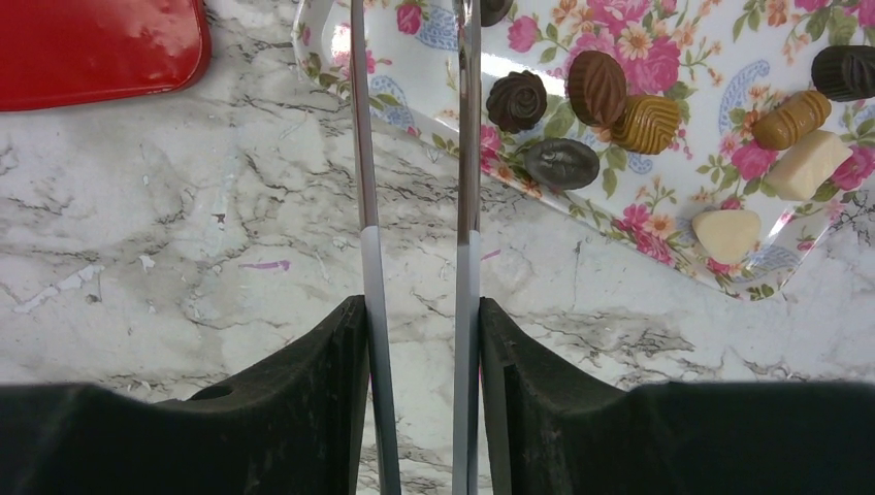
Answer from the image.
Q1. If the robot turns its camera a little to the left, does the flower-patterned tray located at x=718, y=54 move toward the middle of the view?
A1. no

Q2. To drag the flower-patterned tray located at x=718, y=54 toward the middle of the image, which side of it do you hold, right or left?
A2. left

